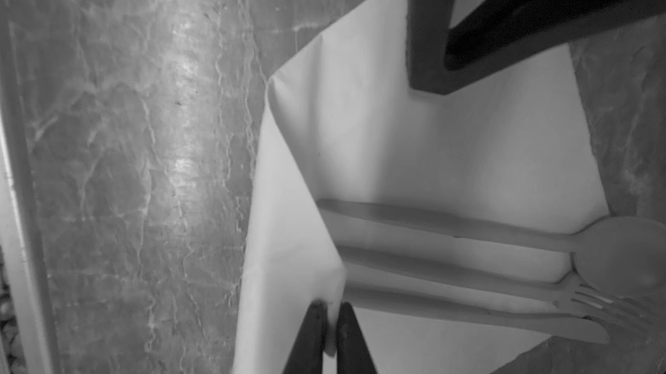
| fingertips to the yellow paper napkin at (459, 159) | Right by 0.059 meters; up by 0.037 meters; forward by 0.044 meters. |
